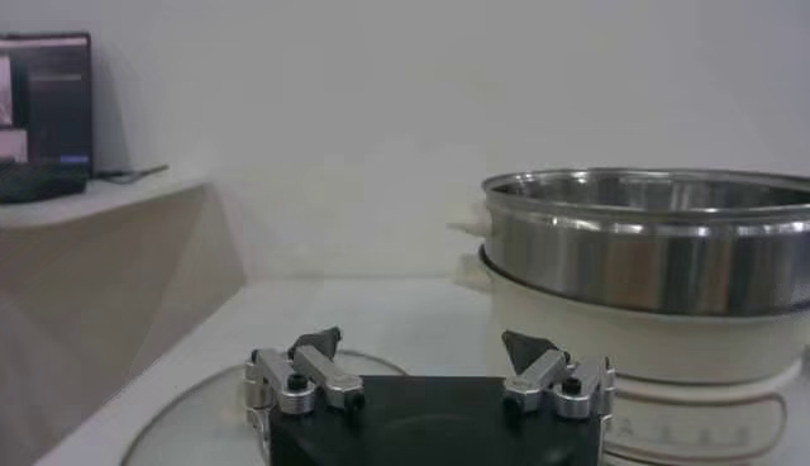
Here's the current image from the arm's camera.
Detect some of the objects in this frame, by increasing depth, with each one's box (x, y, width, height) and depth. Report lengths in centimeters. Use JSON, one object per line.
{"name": "white electric cooker", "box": [452, 168, 358, 298], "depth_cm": 27.8}
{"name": "stainless steel steamer pot", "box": [483, 168, 327, 149], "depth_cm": 27.8}
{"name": "black laptop", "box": [0, 33, 92, 170], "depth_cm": 73.4}

